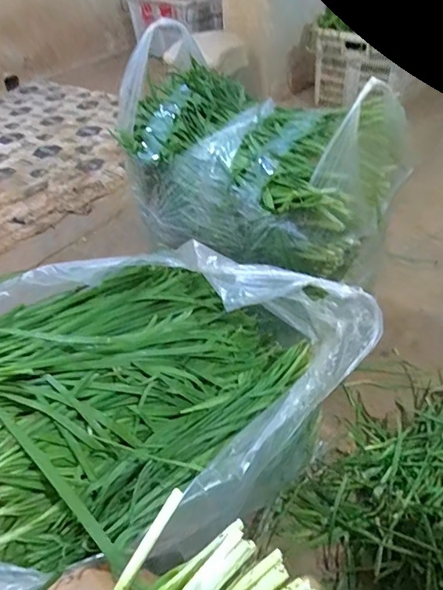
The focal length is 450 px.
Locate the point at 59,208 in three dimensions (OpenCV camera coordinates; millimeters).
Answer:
(-617, -330, 1708)

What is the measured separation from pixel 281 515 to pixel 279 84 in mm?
2240

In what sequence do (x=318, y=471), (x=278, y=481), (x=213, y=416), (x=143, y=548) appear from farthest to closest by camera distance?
(x=318, y=471) → (x=278, y=481) → (x=213, y=416) → (x=143, y=548)

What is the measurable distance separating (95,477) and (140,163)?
59.5cm

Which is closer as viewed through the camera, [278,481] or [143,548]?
[143,548]

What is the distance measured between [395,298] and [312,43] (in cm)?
157.1

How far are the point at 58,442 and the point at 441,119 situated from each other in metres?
2.302

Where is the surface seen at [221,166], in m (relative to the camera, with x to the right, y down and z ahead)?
(0.001, -0.230, 0.799)

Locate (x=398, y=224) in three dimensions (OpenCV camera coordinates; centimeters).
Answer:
(65.4, -26.1, 165.1)

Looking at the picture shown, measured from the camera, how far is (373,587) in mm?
777

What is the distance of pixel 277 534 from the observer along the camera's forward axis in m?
0.836

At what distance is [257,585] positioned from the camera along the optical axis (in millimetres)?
250

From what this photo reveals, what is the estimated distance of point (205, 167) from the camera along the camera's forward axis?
818mm

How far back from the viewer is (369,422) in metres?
1.008

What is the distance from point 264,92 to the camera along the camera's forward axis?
245.1cm

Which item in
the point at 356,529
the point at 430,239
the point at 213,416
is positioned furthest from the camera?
the point at 430,239

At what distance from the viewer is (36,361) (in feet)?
1.835

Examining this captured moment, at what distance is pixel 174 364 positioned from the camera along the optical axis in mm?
629

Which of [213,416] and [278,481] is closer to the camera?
[213,416]

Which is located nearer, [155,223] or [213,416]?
[213,416]

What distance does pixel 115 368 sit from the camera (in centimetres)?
58.4

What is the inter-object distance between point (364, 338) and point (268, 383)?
0.153 metres

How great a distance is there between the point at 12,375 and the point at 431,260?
4.351ft
